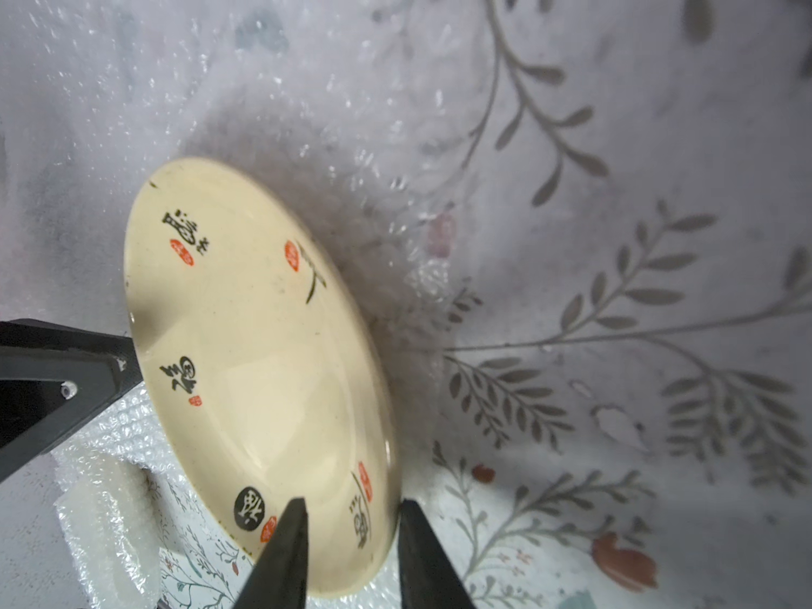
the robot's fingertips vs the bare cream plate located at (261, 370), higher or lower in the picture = lower
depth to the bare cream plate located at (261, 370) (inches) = 6
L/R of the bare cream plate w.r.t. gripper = left
